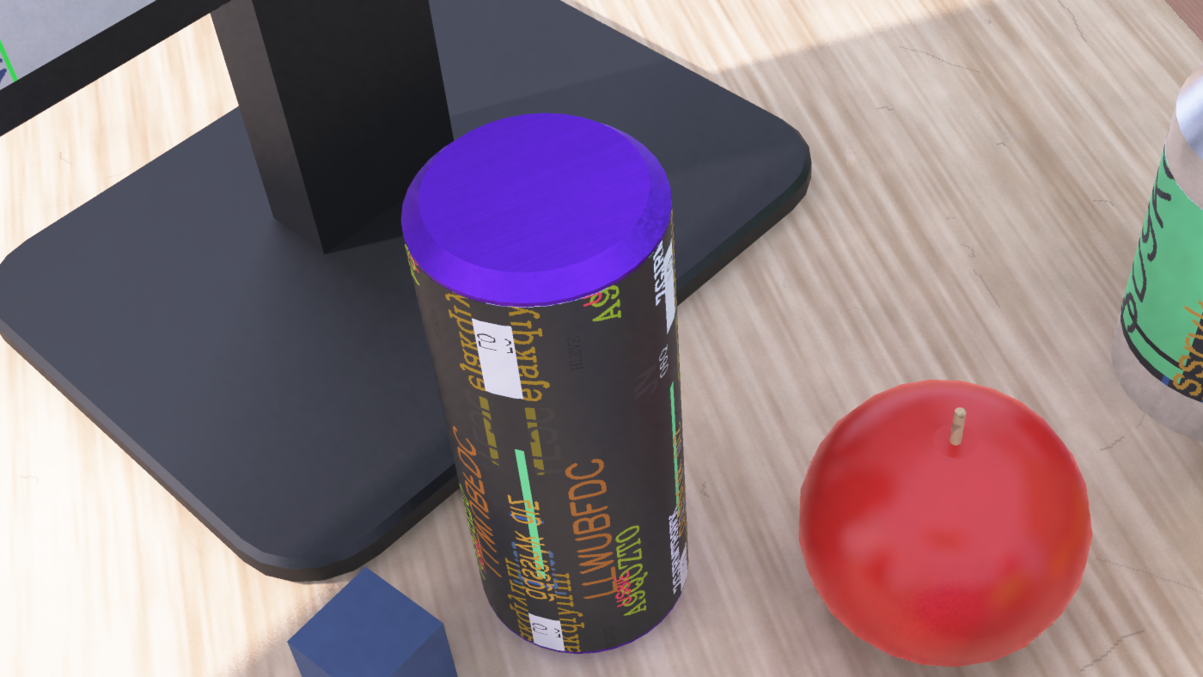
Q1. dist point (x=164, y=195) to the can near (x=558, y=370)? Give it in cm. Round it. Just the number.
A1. 24

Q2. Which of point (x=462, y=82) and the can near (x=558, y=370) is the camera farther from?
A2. point (x=462, y=82)

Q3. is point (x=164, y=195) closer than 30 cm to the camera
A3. no

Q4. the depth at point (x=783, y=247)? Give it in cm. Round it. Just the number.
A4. 47

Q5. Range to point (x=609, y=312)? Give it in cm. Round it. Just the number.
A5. 29

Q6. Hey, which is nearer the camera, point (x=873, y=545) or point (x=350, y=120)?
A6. point (x=873, y=545)

